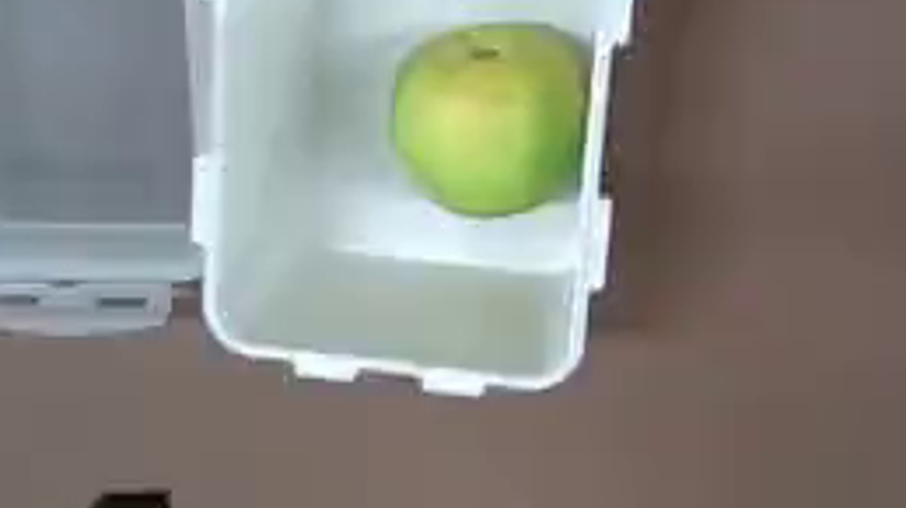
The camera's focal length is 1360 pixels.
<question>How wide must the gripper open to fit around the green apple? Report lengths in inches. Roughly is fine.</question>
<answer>Around 3 inches across.</answer>
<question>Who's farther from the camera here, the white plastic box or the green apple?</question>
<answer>The white plastic box is further.</answer>
